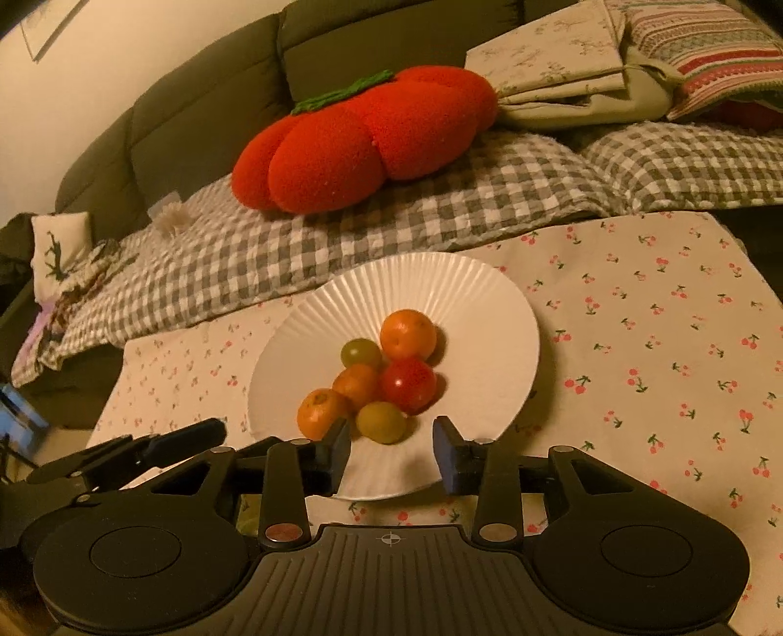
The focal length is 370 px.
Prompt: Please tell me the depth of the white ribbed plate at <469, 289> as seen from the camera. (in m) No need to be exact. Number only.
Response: 0.28

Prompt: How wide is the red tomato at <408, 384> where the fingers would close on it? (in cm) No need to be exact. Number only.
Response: 4

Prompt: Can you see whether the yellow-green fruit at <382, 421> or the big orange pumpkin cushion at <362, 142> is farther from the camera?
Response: big orange pumpkin cushion

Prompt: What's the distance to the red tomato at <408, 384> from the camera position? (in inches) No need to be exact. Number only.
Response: 9

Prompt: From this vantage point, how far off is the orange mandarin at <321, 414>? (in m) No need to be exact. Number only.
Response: 0.22

